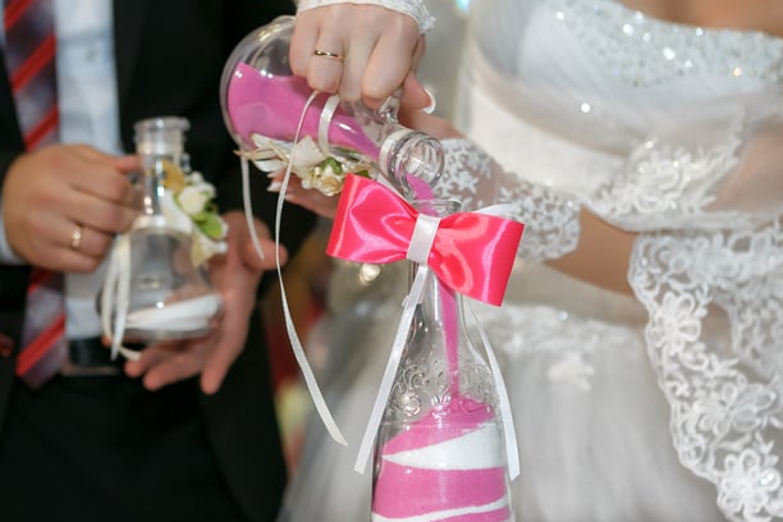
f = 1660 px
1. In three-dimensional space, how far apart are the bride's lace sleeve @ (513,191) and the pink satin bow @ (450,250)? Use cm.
28.5
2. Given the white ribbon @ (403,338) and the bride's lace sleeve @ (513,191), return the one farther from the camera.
bride's lace sleeve
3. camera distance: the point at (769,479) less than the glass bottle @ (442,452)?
No
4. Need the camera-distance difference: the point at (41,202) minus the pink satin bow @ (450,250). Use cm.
39.2
